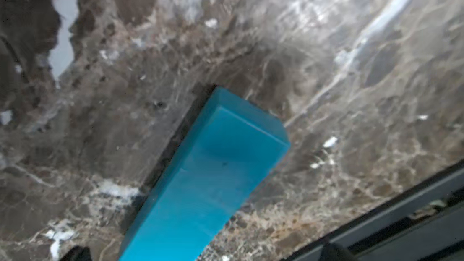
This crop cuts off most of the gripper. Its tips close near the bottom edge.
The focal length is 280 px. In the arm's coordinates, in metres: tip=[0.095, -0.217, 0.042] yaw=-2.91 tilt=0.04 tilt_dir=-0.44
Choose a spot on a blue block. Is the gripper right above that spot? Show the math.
Blue block: at (235, 145)
Going straight down, the gripper lands at: (203, 216)
Error right in the picture ≈ 0.011 m
Error up in the picture ≈ 0.032 m
Picture right, in the arm's axes = (cos(yaw), sin(yaw)) = (cos(-2.91), sin(-2.91)) = (-0.973, -0.230)
Picture up, in the arm's axes = (-sin(yaw), cos(yaw)) = (0.230, -0.973)
Move = error right * picture right + error up * picture up = 0.011 * (-0.973, -0.230) + 0.032 * (0.230, -0.973) = (-0.003, -0.034) m
Goal = tip + move = (0.095, -0.217) + (-0.003, -0.034) = (0.092, -0.251) m
Distance to move = sqrt((-0.003)^2 + (-0.034)^2) = 0.034 m
Lined up (within 0.02 m)? 0.034 >= 0.02, so no
